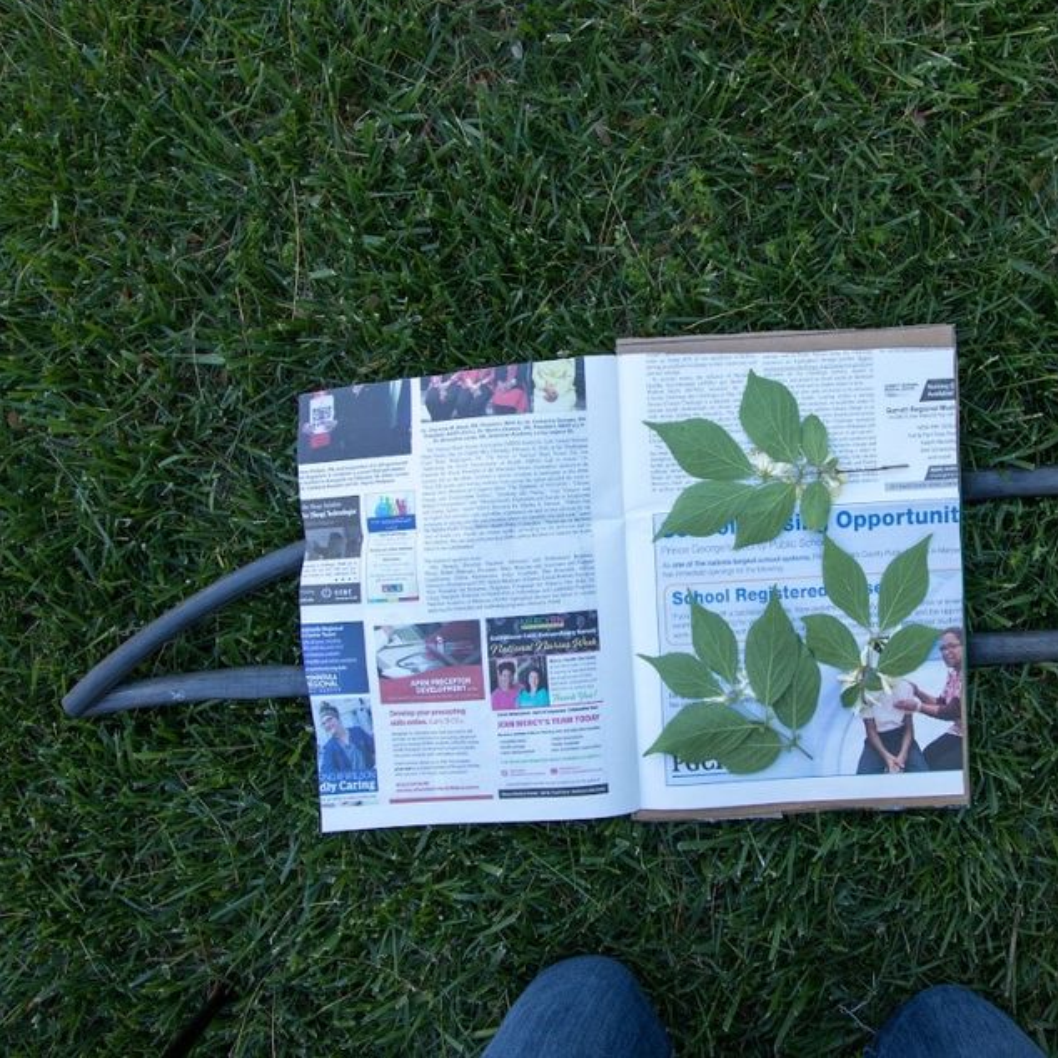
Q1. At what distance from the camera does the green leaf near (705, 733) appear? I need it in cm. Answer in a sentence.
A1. Seen from the camera, the green leaf near (705, 733) lies at a depth of 101.2 centimeters.

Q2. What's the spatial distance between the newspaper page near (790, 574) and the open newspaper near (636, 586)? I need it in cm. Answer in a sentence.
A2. The direct distance between the newspaper page near (790, 574) and the open newspaper near (636, 586) works out to 13.6 centimeters.

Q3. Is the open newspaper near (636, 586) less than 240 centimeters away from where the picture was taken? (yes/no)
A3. Yes

